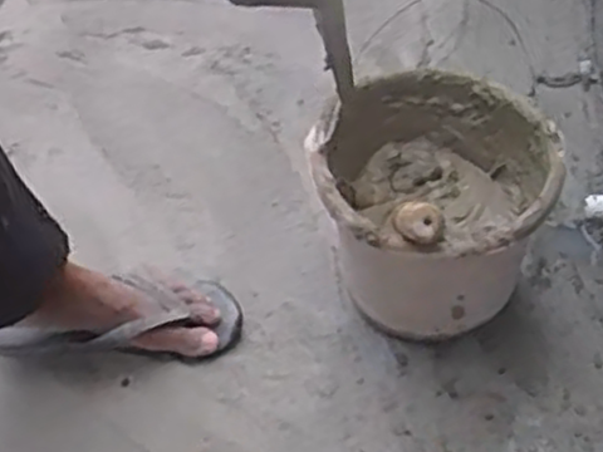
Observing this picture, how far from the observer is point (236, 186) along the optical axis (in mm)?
1153

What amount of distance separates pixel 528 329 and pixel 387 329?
14.8cm

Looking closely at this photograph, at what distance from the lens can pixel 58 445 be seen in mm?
951

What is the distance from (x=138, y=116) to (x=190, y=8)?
0.26 metres

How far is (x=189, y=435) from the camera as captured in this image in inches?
36.41

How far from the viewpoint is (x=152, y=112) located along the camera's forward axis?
1.29 meters

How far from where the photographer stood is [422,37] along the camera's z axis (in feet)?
4.40

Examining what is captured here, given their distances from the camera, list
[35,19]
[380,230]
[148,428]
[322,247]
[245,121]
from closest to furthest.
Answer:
[380,230], [148,428], [322,247], [245,121], [35,19]

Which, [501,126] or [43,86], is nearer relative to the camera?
[501,126]

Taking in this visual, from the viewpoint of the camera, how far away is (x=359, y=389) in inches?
36.66

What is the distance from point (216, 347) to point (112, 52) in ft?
2.02

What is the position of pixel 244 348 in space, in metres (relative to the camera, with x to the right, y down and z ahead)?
(-0.057, 0.126, 0.986)

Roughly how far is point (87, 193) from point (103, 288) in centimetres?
25.5

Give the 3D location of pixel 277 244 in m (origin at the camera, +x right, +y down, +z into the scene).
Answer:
(-0.026, 0.020, 1.065)

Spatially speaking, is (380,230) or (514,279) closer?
(380,230)

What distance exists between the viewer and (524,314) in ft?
3.22

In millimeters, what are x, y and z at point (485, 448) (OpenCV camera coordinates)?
(172, 208, 864)

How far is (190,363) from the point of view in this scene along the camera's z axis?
0.96 m

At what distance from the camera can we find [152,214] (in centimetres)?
113.7

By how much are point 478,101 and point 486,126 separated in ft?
0.09

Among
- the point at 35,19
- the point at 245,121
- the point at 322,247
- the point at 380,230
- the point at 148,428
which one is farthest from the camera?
the point at 35,19

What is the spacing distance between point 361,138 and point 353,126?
0.02 metres
